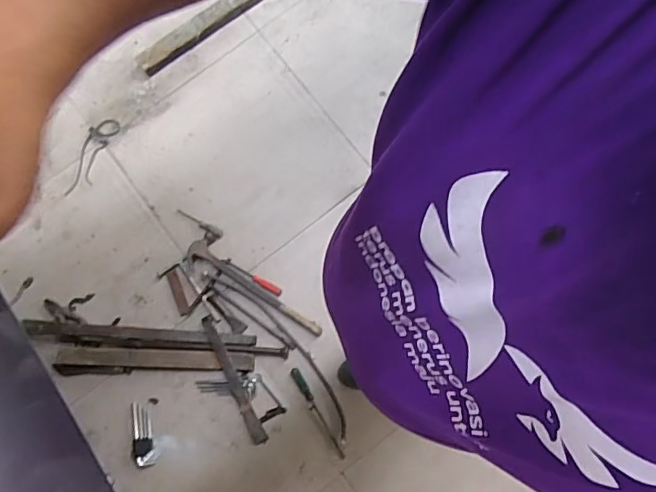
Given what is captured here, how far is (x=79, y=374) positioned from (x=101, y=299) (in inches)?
8.08

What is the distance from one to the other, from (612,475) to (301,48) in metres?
1.43

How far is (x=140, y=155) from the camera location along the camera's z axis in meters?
1.47

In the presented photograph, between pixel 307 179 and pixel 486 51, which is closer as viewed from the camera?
pixel 486 51

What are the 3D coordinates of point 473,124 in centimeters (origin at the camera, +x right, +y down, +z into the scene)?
(7.1, -5.9, 24.3)

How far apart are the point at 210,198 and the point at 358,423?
75.4 centimetres

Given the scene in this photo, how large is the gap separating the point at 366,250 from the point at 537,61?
0.21 meters

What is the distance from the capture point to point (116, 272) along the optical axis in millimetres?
1425

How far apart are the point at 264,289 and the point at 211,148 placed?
451 millimetres

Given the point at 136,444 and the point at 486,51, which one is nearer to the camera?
the point at 486,51

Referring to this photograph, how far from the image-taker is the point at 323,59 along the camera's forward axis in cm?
149.0

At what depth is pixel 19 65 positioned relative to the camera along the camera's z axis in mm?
194

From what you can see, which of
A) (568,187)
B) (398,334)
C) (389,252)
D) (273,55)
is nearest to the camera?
(568,187)

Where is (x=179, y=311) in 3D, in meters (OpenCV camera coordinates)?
(-0.414, 0.182, 1.390)

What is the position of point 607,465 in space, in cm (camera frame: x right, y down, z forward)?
(15.1, 11.9, 26.9)

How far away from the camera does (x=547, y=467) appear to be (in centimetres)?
30.9

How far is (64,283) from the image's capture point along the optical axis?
1.40 m

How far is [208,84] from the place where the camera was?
150.0 centimetres

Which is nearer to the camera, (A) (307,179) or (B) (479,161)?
(B) (479,161)

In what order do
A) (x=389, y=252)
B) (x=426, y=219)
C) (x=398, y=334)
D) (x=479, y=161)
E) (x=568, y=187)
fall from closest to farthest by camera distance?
1. (x=568, y=187)
2. (x=479, y=161)
3. (x=426, y=219)
4. (x=389, y=252)
5. (x=398, y=334)

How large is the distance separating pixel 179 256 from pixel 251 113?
0.47 m

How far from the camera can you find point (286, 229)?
56.31 inches

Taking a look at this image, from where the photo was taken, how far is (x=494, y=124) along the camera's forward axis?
0.23m
